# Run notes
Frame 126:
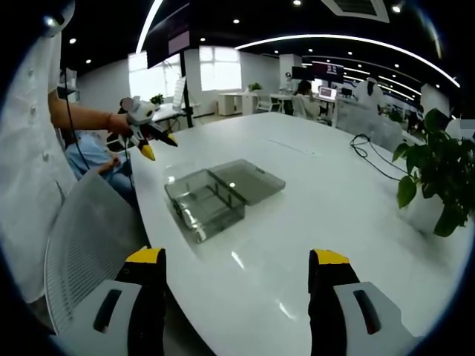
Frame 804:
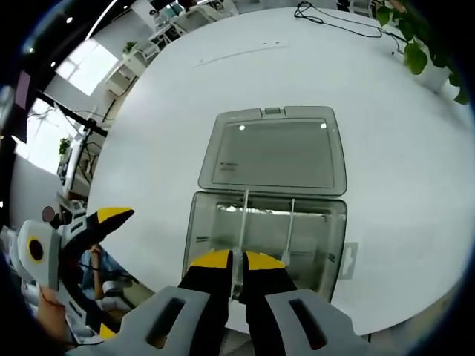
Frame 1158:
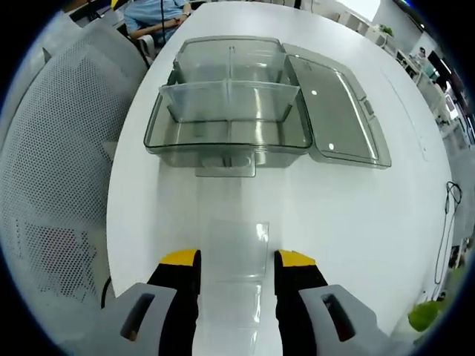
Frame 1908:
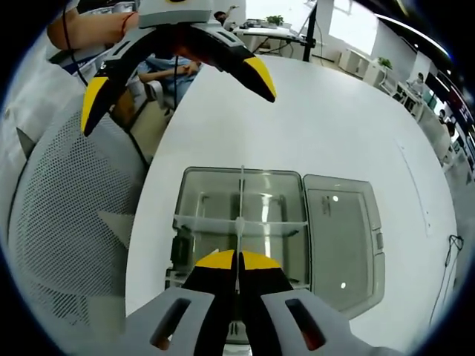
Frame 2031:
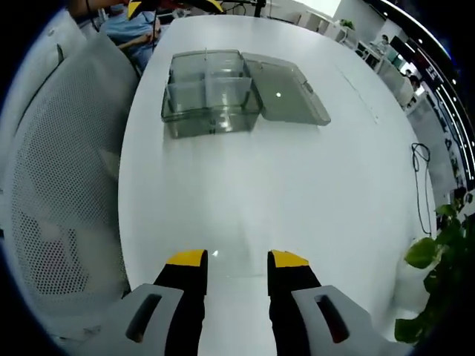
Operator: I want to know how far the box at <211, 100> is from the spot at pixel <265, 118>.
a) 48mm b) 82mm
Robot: b)
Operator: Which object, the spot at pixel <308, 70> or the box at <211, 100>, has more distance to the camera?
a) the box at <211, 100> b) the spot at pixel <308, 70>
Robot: b)
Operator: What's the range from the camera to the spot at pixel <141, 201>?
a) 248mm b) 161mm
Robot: b)
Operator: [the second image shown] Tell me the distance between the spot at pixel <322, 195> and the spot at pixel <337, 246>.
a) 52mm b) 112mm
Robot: a)
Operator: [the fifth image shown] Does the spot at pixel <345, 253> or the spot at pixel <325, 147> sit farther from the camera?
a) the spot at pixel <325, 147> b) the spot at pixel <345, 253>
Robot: a)
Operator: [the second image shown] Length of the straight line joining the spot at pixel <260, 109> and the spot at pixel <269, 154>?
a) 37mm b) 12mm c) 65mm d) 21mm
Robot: c)
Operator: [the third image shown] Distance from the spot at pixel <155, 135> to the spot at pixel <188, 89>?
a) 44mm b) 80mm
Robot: a)
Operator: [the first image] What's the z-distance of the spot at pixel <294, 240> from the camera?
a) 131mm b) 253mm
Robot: b)
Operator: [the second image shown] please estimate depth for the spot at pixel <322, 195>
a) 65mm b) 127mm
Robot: b)
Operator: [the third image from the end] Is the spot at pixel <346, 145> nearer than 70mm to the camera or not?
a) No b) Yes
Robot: a)
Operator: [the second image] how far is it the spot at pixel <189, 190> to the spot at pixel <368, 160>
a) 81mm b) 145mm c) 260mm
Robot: c)
